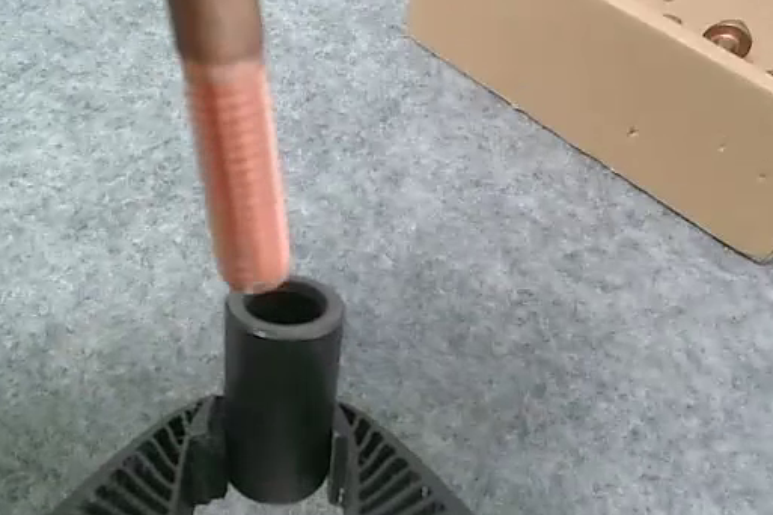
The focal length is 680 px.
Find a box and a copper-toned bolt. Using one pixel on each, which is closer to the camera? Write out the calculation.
Box: at (583, 53), depth ≈ 26.0 cm
Copper-toned bolt: at (731, 35), depth ≈ 30.1 cm
Comparison: 26.0 < 30.1
Answer: box
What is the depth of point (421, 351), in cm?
24.9
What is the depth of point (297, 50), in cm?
32.1
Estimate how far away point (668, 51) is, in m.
0.234
